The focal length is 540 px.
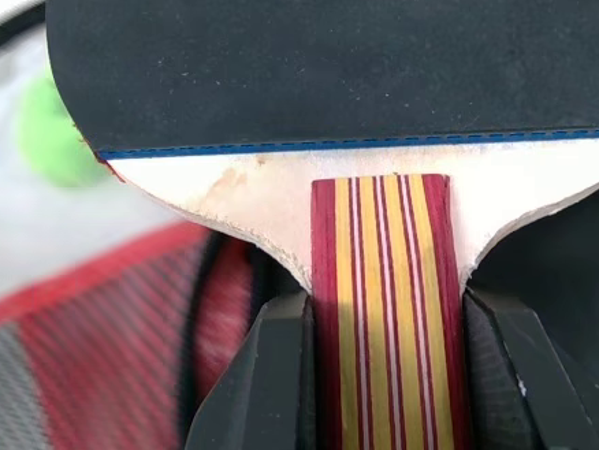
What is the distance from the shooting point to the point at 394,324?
3.22 inches

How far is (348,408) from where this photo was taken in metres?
0.078

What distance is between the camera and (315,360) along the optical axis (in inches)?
3.25

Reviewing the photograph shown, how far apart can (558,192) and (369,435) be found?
5.7cm

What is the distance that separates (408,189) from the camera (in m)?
0.095

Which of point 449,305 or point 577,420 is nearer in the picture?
point 577,420

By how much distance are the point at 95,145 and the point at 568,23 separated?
100 millimetres

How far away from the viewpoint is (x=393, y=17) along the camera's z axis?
11.2 cm

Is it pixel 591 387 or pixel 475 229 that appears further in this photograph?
pixel 475 229

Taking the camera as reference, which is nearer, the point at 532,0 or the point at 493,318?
the point at 493,318

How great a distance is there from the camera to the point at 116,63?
0.373 ft

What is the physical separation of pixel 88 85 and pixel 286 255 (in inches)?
2.14

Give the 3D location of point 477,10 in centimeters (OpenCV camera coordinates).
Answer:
(3.7, -4.4, 11.1)

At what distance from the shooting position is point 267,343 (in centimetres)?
7.2

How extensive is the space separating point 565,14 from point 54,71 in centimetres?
10.6

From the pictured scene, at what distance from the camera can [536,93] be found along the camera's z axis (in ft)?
0.346

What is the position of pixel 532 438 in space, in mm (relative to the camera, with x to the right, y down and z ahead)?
(26, 24, 58)

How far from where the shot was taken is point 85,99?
0.370 feet

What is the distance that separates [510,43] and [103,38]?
8.3 cm

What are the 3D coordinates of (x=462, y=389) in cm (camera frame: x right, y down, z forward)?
(2.5, 2.5, 8.0)
